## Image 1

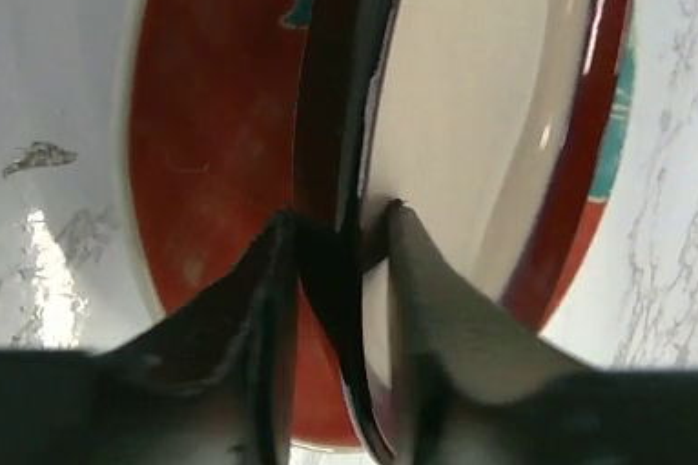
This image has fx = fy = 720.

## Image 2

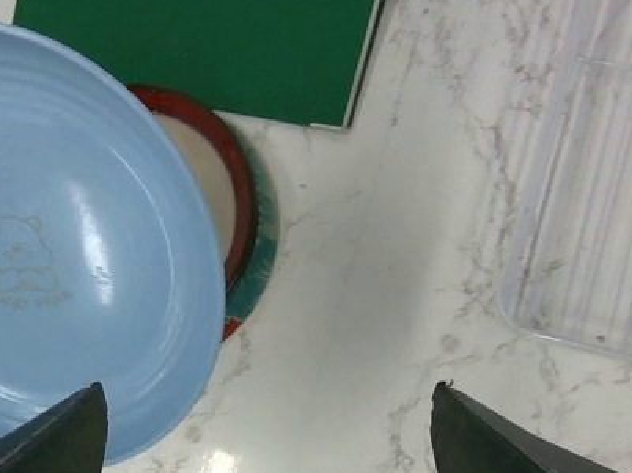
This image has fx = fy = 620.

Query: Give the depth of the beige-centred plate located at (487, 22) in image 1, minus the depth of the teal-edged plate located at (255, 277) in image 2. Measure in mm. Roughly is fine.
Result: -239 mm
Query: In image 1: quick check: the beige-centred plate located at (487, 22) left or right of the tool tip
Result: right
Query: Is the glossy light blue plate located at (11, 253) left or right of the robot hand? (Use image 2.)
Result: left
